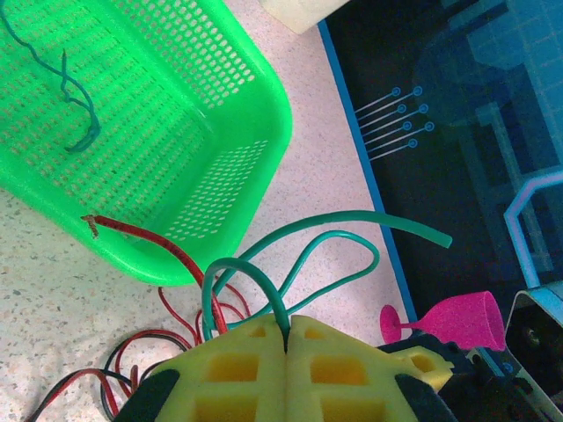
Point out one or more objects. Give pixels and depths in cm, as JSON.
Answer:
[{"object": "green basket", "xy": [238, 168], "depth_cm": 34.1}]

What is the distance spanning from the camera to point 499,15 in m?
0.561

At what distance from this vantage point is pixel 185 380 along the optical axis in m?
0.061

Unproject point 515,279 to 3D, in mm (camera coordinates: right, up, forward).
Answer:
(408, -120, 592)

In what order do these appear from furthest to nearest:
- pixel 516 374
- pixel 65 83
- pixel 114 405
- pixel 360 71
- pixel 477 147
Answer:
pixel 360 71
pixel 477 147
pixel 65 83
pixel 114 405
pixel 516 374

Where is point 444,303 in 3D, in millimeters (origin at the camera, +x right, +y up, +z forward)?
(259, -148, 540)

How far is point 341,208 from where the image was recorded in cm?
58.7

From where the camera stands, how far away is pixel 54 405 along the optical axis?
0.238m

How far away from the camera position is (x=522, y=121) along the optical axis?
559 mm

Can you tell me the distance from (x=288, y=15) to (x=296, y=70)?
0.093 metres

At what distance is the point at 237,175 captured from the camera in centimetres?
33.2

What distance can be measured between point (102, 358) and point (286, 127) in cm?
26.8

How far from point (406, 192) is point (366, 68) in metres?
0.276

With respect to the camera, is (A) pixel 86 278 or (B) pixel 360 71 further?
(B) pixel 360 71

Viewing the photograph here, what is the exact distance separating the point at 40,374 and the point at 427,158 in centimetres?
65.7

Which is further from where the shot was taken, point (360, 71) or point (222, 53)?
point (360, 71)

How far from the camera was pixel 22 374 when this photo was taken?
230mm

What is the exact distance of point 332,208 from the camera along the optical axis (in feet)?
1.849
